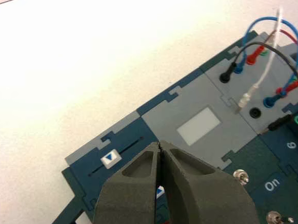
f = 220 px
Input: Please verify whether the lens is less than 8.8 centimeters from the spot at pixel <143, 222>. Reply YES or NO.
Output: YES
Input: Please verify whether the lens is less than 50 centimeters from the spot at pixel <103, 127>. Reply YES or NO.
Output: YES
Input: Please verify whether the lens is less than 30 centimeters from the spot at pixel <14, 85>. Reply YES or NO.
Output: NO
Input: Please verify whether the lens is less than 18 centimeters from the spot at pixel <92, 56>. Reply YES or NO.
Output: NO
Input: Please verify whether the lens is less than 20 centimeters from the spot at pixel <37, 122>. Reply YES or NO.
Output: NO
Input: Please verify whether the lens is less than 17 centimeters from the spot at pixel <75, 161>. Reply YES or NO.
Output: NO
